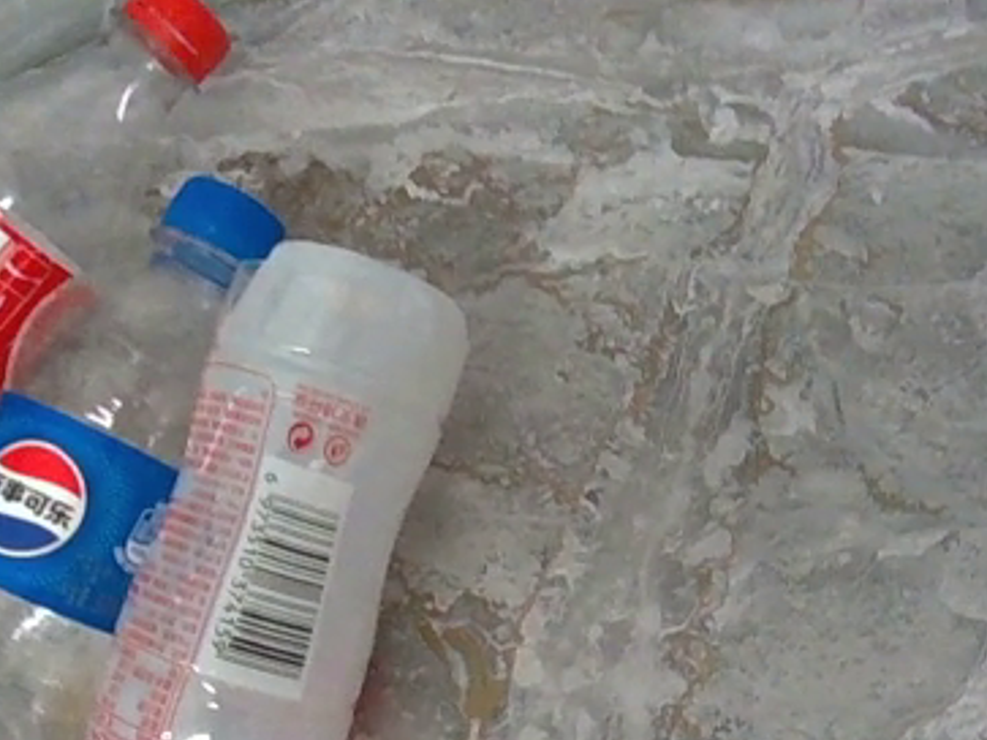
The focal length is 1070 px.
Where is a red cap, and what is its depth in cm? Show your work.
Position in the image: (183, 31)
Edges: (153, 50), (203, 0)
Apparent span = √((203 - 153)² + (50 - 0)²) = 71 px
Actual span ≈ 2.0 cm
Depth = focal length · actual span / apparent span = 1070 · 2.0 / 71 = 30.1 cm
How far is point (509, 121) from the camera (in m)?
0.296
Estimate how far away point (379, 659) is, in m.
0.258
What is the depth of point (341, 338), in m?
0.217
